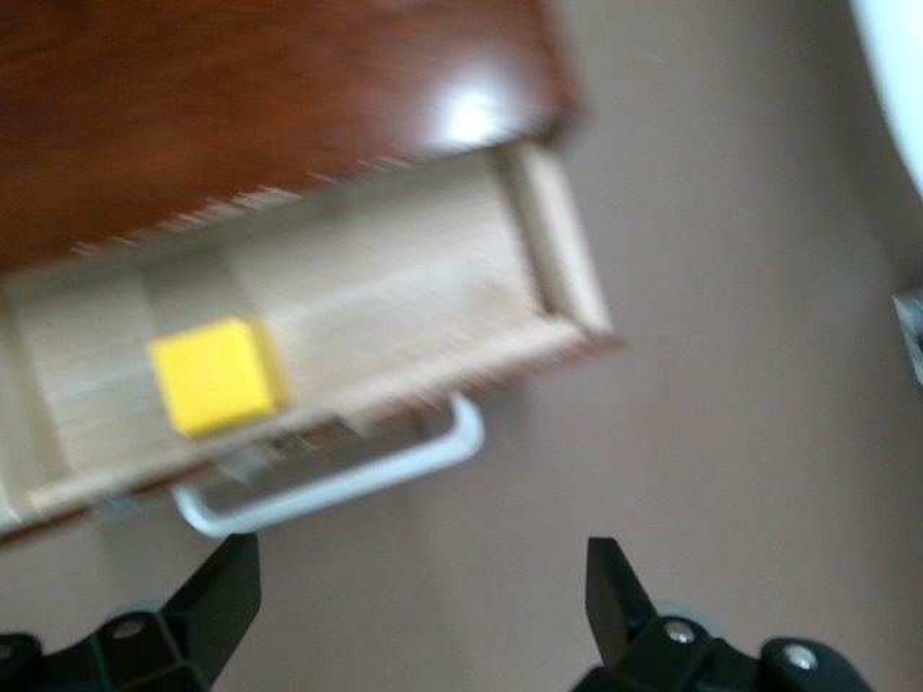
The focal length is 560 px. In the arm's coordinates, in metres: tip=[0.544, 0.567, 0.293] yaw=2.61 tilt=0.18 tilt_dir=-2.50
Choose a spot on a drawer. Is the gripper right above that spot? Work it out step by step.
Drawer: at (408, 287)
Where the gripper would land: (425, 465)
Offset right in the picture ≈ -0.009 m
Offset up in the picture ≈ 0.106 m
Picture right, in the arm's axes = (cos(yaw), sin(yaw)) = (cos(2.61), sin(2.61)) = (-0.862, 0.507)
Picture up, in the arm's axes = (-sin(yaw), cos(yaw)) = (-0.507, -0.862)
Move = offset right * picture right + offset up * picture up = -0.009 * (-0.862, 0.507) + 0.106 * (-0.507, -0.862) = (-0.046, -0.096) m
New position = tip + move = (0.544, 0.567) + (-0.046, -0.096) = (0.498, 0.471) m
Distance to move = sqrt((-0.046)^2 + (-0.096)^2) = 0.106 m
Lined up (within 0.02 m)? 0.106 >= 0.02, so no
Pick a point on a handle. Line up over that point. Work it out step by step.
Handle: at (453, 447)
Where the gripper would land: (425, 465)
Offset right in the picture ≈ 0.016 m
Offset up in the picture ≈ 0.010 m
Picture right, in the arm's axes = (cos(yaw), sin(yaw)) = (cos(2.61), sin(2.61)) = (-0.862, 0.507)
Picture up, in the arm's axes = (-sin(yaw), cos(yaw)) = (-0.507, -0.862)
Move = offset right * picture right + offset up * picture up = 0.016 * (-0.862, 0.507) + 0.010 * (-0.507, -0.862) = (-0.019, -0.001) m
New position = tip + move = (0.544, 0.567) + (-0.019, -0.001) = (0.525, 0.566) m
Distance to move = sqrt((-0.019)^2 + (-0.001)^2) = 0.019 m
Lined up already (within 0.02 m)? 0.019 < 0.02, so yes
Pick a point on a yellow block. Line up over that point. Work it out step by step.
Yellow block: at (219, 374)
Where the gripper would land: (425, 465)
Offset right in the picture ≈ -0.102 m
Offset up in the picture ≈ 0.053 m
Picture right, in the arm's axes = (cos(yaw), sin(yaw)) = (cos(2.61), sin(2.61)) = (-0.862, 0.507)
Picture up, in the arm's axes = (-sin(yaw), cos(yaw)) = (-0.507, -0.862)
Move = offset right * picture right + offset up * picture up = -0.102 * (-0.862, 0.507) + 0.053 * (-0.507, -0.862) = (0.061, -0.097) m
New position = tip + move = (0.544, 0.567) + (0.061, -0.097) = (0.605, 0.470) m
Distance to move = sqrt(0.061^2 + (-0.097)^2) = 0.115 m
Lined up already (within 0.02 m)? 0.115 >= 0.02, so no
